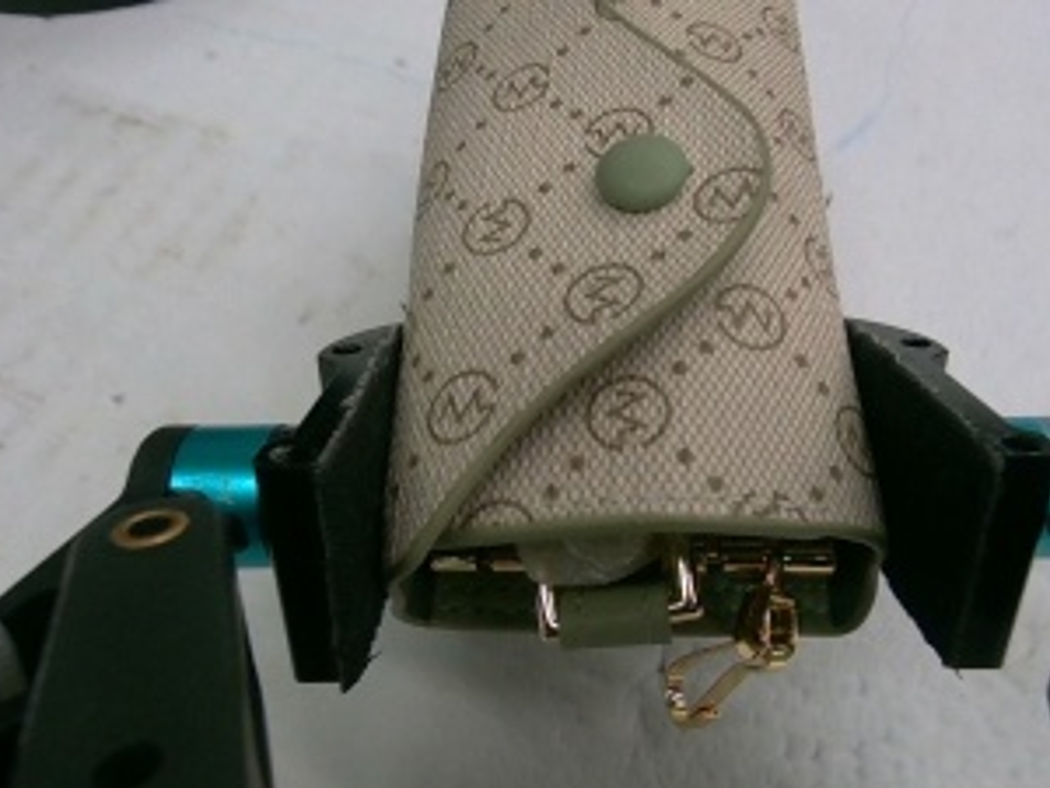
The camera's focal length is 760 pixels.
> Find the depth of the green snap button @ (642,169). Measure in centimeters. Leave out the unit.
9.2
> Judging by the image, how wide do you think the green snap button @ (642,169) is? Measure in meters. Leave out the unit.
0.012
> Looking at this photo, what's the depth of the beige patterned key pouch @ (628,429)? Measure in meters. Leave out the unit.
0.083
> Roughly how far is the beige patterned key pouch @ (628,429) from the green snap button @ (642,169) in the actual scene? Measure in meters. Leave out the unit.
0.033
